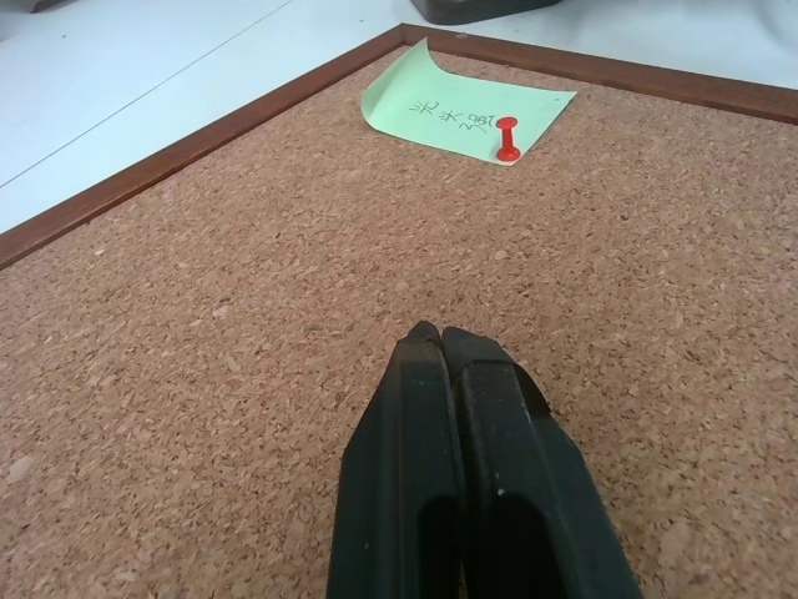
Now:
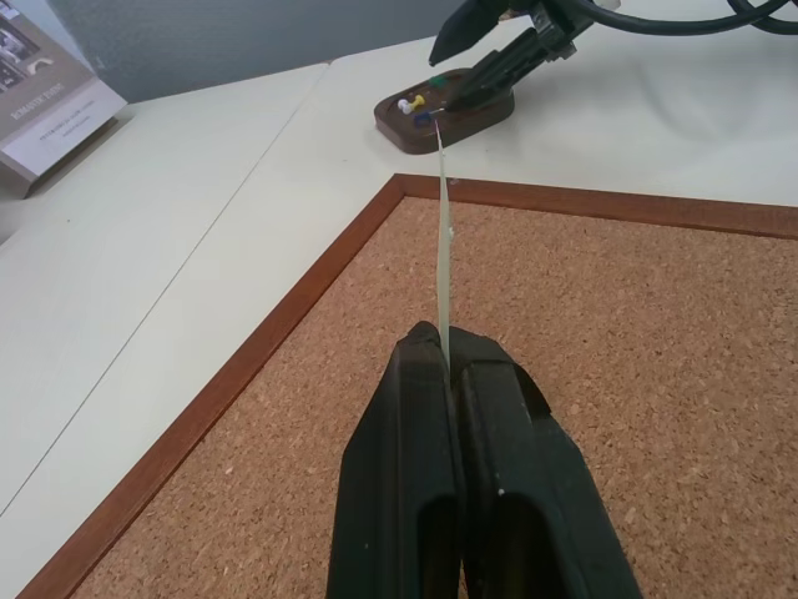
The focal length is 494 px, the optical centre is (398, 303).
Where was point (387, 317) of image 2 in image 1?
[333, 144]
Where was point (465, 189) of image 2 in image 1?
[471, 43]
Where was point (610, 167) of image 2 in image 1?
[645, 51]
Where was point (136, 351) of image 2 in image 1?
[76, 151]
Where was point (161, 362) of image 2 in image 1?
[95, 163]
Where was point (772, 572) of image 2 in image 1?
[674, 455]
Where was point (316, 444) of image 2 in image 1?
[202, 244]
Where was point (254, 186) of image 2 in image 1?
[259, 29]
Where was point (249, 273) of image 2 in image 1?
[218, 101]
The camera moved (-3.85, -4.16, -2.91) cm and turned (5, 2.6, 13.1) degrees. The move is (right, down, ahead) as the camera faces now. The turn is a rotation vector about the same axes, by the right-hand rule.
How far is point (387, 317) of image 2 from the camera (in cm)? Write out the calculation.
Same point in image 1: (333, 144)
Lens distortion: small
Corrected for the turn = (333, 144) rotated by (-5, -2.6, -13.1) degrees = (283, 210)
Disparity in y = 210 − 317 = -107 px
Pixels from centre = 210 − 303 = -93 px
Depth = (focal length × move down − pixels from centre × move ahead) / disparity = (494 × (-4.16) − (-93) × (-2.91)) / (-107) = (-2055.04 − 270.63) / (-107) = -2325.67 / (-107) = 21.7 cm
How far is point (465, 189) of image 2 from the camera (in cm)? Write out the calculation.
Same point in image 1: (471, 43)
Lens distortion: small
Corrected for the turn = (471, 43) rotated by (-5, -2.6, -13.1) degrees = (393, 89)
Disparity in y = 89 − 189 = -100 px
Pixels from centre = 89 − 303 = -214 px
Depth = (focal length × move down − pixels from centre × move ahead) / disparity = (494 × (-4.16) − (-214) × (-2.91)) / (-100) = (-2055.04 − 622.74) / (-100) = -2677.78 / (-100) = 26.8 cm
